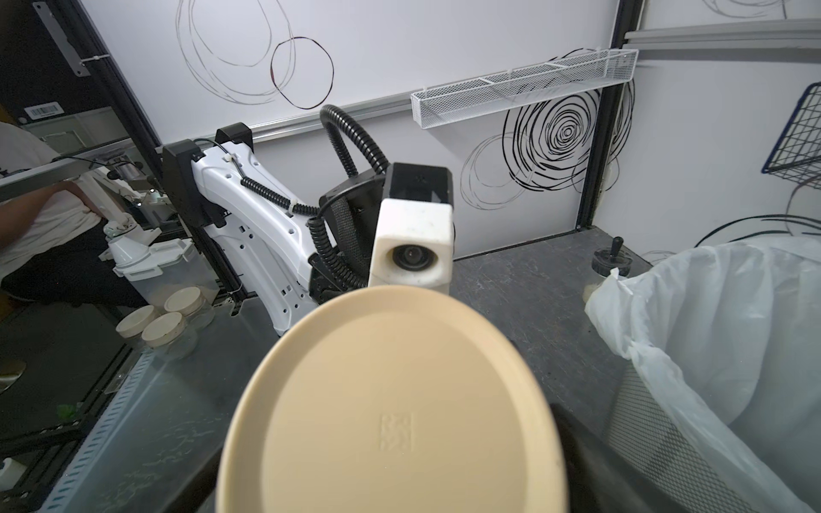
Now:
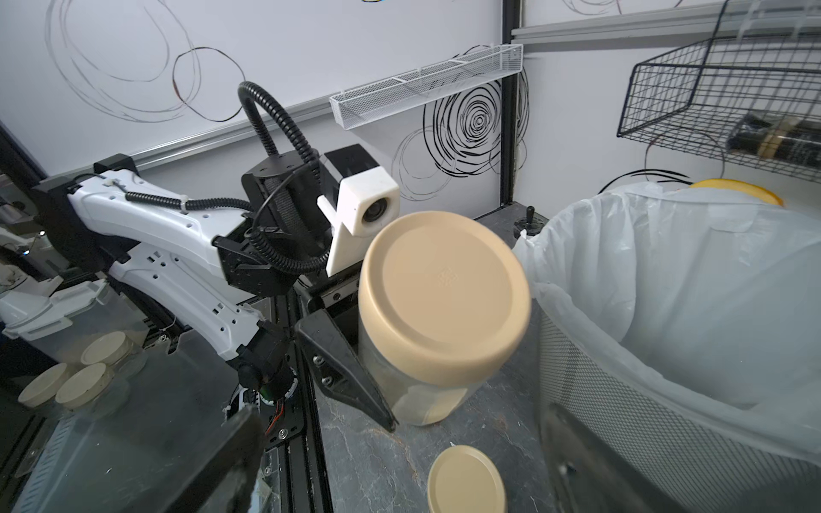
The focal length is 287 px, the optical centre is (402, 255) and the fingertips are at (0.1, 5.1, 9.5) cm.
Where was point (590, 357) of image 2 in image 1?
[698, 451]
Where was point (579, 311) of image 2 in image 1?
[691, 392]
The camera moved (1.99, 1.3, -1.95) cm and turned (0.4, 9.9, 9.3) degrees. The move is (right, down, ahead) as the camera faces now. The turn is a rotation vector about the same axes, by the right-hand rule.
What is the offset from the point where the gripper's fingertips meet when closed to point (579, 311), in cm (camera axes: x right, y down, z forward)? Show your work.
Same point in image 1: (691, 392)
Lens distortion: small
Corrected for the turn = (691, 392) rotated by (-0.4, -9.9, -9.3) degrees = (621, 337)
Shift in x = 621 - 579 = 42 px
Pixels from centre = 621 - 402 = 219 px
Depth = (focal length × move right - pixels from centre × move ahead) / shift = (287 × 1.99 - 219 × (-1.95)) / 42 = (571.13 - (-427.05)) / 42 = 998.18 / 42 = 23.8 cm
Right of the camera ≈ 14.7 cm
Down from the camera ≈ 4.4 cm
From the fingertips = (right, down, depth) - fingertips = (14.7, 4.4, 23.8) - (0.1, 5.1, 9.5) = (14.6, -0.7, 14.3) cm
Is that point where the fingertips would close? no
